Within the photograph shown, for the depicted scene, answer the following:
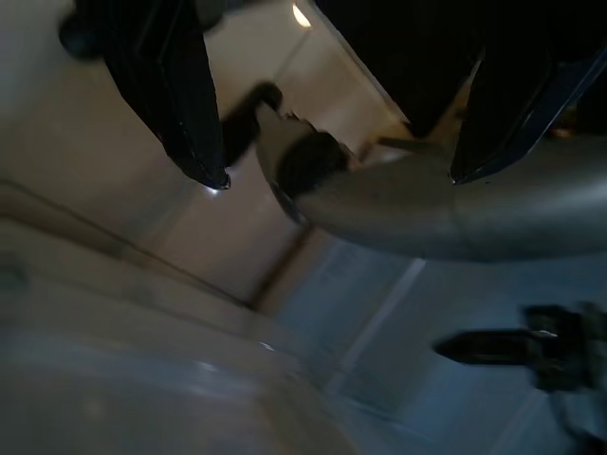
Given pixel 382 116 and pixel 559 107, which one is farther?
pixel 382 116

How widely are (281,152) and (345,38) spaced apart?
0.452 m

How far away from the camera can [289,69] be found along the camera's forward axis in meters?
0.722

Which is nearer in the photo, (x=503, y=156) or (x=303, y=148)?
(x=503, y=156)

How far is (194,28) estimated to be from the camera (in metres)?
0.077

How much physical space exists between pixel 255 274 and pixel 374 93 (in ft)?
1.541

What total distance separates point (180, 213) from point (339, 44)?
0.454m

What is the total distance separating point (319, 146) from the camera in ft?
1.235

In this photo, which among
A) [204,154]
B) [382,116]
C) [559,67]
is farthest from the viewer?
[382,116]

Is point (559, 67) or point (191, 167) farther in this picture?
point (191, 167)

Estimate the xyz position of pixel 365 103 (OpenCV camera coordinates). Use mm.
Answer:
(126, -280, 806)

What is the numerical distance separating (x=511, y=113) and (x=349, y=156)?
303 mm

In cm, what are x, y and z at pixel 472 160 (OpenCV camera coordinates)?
(4.3, -1.9, 9.8)

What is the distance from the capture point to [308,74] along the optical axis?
0.740 m

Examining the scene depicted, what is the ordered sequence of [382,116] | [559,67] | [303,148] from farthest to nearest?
[382,116] > [303,148] > [559,67]

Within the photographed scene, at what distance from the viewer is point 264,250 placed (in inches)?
32.61

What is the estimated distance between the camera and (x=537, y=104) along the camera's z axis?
74 mm

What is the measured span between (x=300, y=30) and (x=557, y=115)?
0.719 metres

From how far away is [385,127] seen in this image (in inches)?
33.08

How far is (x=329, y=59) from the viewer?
0.740 m

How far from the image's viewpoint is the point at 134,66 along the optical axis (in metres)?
0.069

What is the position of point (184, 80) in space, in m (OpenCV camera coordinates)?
(-0.025, -0.031, 0.076)
